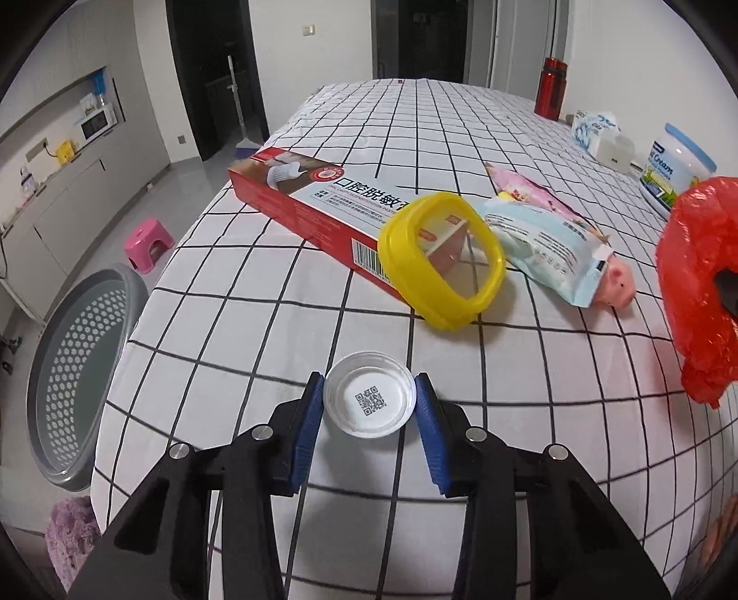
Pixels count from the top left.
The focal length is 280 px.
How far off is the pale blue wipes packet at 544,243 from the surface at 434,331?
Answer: about 9.1 centimetres
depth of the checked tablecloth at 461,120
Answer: about 38.9 centimetres
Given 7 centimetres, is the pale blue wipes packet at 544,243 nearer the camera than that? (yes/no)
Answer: no
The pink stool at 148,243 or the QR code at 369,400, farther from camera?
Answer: the pink stool
